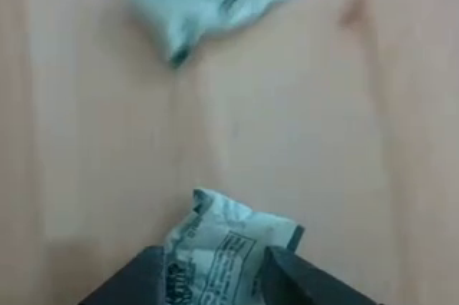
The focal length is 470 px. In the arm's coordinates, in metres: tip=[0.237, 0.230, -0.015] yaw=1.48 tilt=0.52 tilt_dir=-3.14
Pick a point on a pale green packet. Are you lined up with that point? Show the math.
Pale green packet: pixel (217, 244)
Going straight down, the gripper lands at: (226, 271)
Error right in the picture ≈ -0.003 m
Error up in the picture ≈ 0.006 m
Picture right, in the arm's axes = (cos(yaw), sin(yaw)) = (cos(1.48), sin(1.48)) = (0.091, 0.996)
Picture up, in the arm's axes = (-sin(yaw), cos(yaw)) = (-0.996, 0.091)
Move = error right × picture right + error up × picture up = -0.003 × (0.091, 0.996) + 0.006 × (-0.996, 0.091) = (-0.006, -0.002) m
New position = tip + move = (0.237, 0.230) + (-0.006, -0.002) = (0.231, 0.228) m
Length of the move = √((-0.006)² + (-0.002)²) = 0.006 m
Lined up (within 0.02 m)? 0.006 < 0.02, so yes
